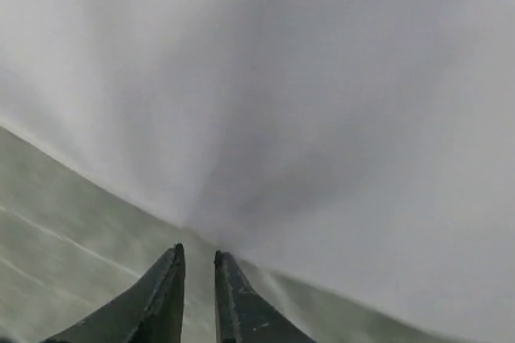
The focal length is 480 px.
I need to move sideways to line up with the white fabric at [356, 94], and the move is 1.9 inches right.
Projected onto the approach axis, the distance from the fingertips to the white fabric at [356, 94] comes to 1.4 inches.
